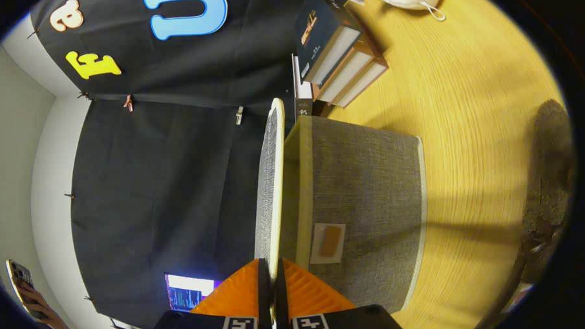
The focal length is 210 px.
Let me know the depth of the grey fabric storage box at [368, 203].
190 millimetres.
I need the actual distance from the grey fabric storage box at [368, 203] to the spot at [238, 162], not the on-screen one.
The distance is about 947 millimetres.
What depth does the camera see the spot at [161, 122] at?
Around 1029 millimetres.
What is the distance between the camera and the spot at [147, 165]?
The spot at [147, 165] sits about 969 millimetres away.
depth of the spot at [186, 52]
Estimated at 706 millimetres.
